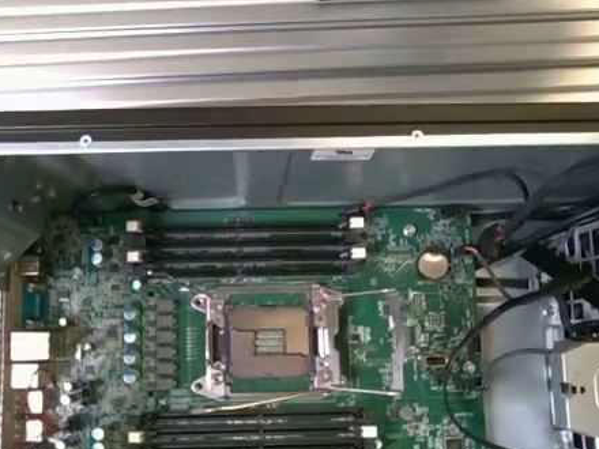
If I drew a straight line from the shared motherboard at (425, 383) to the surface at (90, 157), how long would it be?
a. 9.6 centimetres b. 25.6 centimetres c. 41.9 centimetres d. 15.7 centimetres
b
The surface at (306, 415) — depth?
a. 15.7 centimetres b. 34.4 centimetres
b
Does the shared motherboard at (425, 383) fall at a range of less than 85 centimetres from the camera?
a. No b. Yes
b
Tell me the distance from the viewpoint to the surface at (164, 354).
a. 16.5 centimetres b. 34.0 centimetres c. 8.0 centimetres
b
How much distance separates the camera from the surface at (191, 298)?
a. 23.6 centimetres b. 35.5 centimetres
b
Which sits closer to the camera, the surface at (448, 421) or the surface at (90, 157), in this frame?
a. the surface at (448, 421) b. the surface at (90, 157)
b
